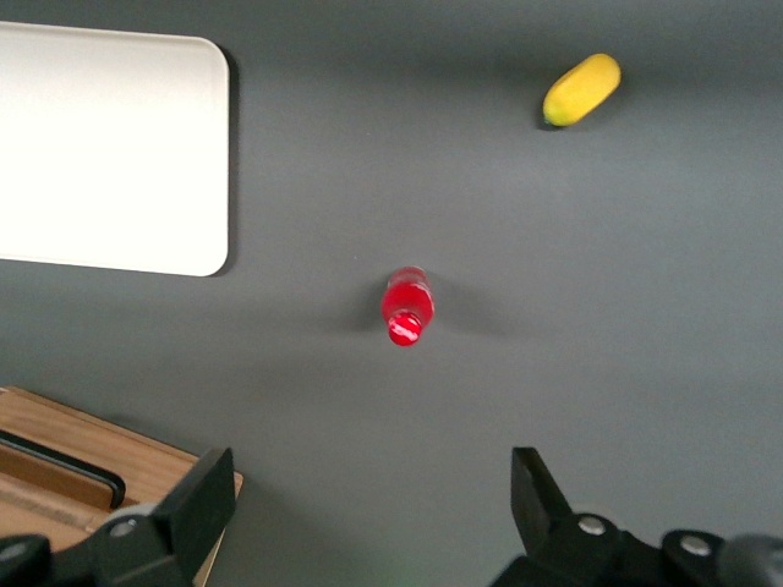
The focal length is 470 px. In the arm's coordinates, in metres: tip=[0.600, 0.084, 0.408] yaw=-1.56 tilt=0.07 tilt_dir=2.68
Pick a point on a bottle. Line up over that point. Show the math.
Bottle: at (405, 307)
Going straight down, the gripper lands at: (399, 284)
Gap right in the picture ≈ 0.007 m
Gap up in the picture ≈ -0.011 m
Picture right, in the arm's axes = (cos(yaw), sin(yaw)) = (cos(-1.56), sin(-1.56)) = (0.011, -1.000)
Picture up, in the arm's axes = (-sin(yaw), cos(yaw)) = (1.000, 0.011)
Move = gap right × picture right + gap up × picture up = 0.007 × (0.011, -1.000) + (-0.011) × (1.000, 0.011) = (-0.011, -0.007) m
Goal = tip + move = (0.600, 0.084) + (-0.011, -0.007) = (0.589, 0.077) m
Distance to move = √((-0.011)² + (-0.007)²) = 0.013 m
Lined up already (within 0.02 m)? 0.013 < 0.02, so yes
